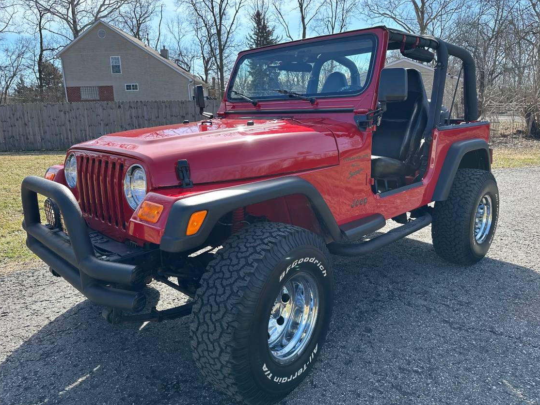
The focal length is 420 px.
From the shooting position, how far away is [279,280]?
6.93 ft

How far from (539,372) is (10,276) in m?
4.30

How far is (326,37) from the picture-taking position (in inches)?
133

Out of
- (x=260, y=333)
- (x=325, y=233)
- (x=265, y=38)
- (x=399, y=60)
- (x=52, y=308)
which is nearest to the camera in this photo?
(x=260, y=333)

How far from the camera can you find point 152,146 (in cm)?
227

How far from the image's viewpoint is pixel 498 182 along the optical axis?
319 inches

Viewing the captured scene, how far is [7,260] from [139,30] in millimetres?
39857

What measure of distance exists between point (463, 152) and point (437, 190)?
464mm

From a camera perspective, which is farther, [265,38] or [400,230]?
[265,38]

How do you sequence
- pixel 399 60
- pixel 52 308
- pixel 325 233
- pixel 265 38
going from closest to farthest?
pixel 325 233
pixel 52 308
pixel 399 60
pixel 265 38

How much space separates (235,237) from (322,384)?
1000 mm

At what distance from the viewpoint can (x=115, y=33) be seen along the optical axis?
91.5 ft

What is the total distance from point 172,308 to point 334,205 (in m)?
1.21

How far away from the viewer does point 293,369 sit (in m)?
2.27

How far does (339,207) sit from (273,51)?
1.73 meters

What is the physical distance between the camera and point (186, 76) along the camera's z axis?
2959 centimetres

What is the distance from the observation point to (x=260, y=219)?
2.66 m

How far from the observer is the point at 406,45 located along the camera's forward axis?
347cm

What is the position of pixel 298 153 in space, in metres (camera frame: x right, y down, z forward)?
(0.17, -0.30, 2.54)

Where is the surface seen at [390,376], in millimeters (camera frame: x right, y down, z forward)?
(707, 1021, 2449)

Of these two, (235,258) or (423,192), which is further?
(423,192)

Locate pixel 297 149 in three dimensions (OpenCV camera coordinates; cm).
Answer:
(17, -33, 255)

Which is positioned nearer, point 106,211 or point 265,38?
point 106,211
